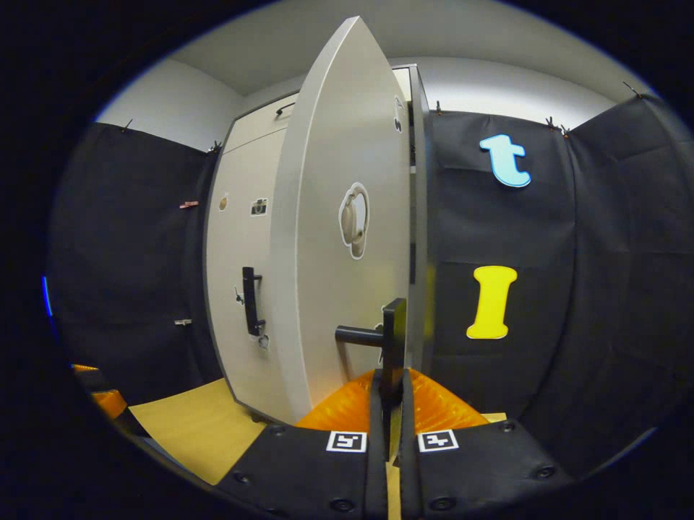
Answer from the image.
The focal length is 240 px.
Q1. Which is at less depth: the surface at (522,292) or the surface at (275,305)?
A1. the surface at (275,305)

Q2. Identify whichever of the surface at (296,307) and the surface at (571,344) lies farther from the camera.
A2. the surface at (571,344)

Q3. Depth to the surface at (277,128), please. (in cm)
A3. around 39.7 cm

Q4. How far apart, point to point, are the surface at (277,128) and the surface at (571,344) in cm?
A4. around 105.0 cm

